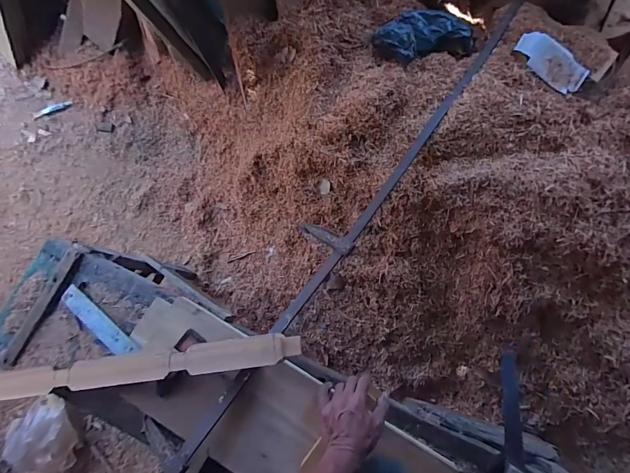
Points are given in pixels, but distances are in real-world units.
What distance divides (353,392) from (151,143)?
48.66 inches

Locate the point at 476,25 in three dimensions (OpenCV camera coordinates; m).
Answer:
(0.577, -0.750, 1.202)

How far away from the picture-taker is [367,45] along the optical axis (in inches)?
40.68

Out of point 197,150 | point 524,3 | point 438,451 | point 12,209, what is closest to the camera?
point 438,451

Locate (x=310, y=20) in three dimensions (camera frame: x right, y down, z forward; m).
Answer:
(-0.007, -0.592, 0.983)

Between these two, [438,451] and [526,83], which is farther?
[526,83]

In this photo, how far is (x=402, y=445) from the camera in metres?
0.59

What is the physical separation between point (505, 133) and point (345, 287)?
601 millimetres

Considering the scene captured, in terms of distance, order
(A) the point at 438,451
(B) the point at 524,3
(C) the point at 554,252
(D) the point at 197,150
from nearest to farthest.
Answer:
(A) the point at 438,451 < (C) the point at 554,252 < (B) the point at 524,3 < (D) the point at 197,150

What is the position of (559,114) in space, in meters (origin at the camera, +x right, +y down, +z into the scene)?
(0.642, -0.320, 0.860)

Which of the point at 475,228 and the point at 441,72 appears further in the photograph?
the point at 441,72

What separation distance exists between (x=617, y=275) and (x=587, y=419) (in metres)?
0.42

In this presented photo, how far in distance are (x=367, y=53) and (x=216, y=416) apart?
38.23 inches

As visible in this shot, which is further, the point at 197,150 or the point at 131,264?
the point at 197,150

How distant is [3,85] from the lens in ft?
5.30

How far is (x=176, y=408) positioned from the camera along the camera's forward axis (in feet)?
2.31

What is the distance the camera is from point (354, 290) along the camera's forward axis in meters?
1.03

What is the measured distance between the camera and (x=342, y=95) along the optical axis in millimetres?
969

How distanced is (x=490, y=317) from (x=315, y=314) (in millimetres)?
514

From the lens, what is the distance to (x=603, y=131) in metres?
0.89

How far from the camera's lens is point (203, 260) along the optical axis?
1.31 metres

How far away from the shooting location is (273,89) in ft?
3.51

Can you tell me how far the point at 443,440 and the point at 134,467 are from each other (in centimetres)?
110.4
